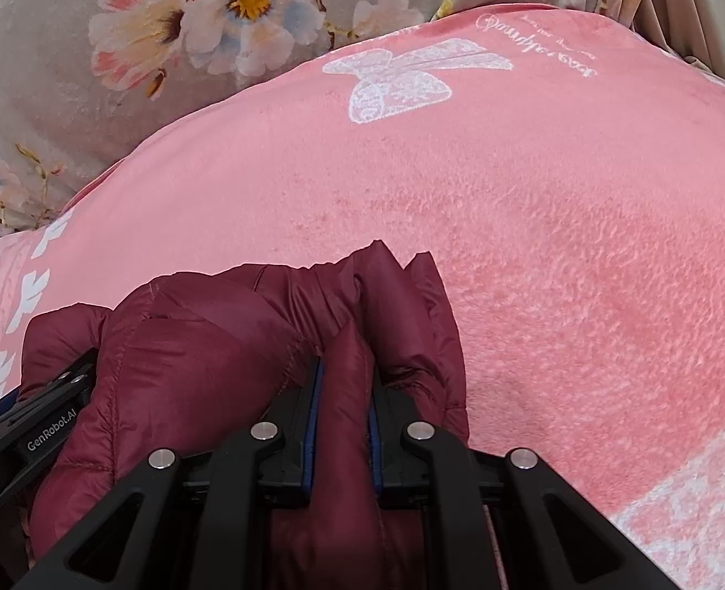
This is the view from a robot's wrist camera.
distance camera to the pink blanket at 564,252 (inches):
5.6
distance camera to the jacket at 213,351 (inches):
4.3
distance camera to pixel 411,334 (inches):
4.3
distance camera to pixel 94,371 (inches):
4.9
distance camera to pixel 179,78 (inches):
15.3
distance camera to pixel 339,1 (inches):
14.9
